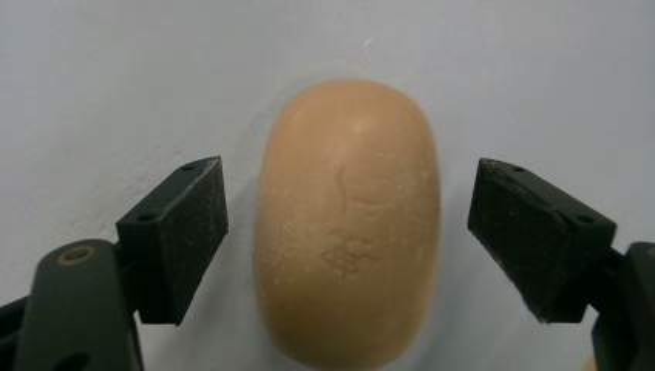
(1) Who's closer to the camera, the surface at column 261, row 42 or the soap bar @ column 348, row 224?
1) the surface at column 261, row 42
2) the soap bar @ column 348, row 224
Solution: 2
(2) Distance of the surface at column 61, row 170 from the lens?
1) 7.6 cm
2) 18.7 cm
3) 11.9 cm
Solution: 3
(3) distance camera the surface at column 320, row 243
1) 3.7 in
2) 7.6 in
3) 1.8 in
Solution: 1
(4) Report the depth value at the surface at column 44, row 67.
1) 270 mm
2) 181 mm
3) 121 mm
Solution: 3
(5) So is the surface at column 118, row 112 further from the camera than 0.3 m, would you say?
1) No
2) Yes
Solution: 1
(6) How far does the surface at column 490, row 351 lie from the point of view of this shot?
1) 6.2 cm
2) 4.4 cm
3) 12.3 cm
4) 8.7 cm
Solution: 3
